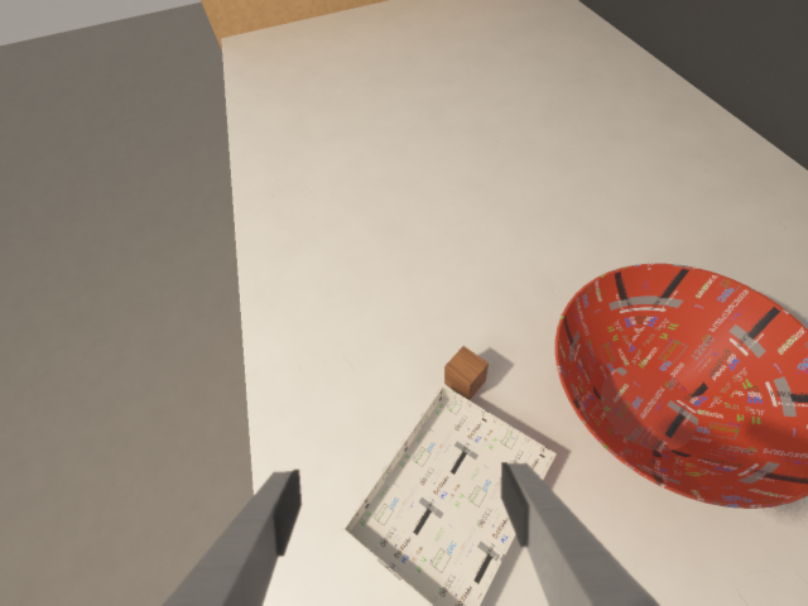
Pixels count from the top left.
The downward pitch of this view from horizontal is 55°.
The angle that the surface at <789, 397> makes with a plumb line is 33°.
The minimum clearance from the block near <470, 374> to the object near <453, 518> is 0.7 centimeters.
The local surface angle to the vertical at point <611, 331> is 36°.
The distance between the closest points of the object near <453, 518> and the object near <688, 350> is 4.3 centimeters.
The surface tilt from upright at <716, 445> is 37°.
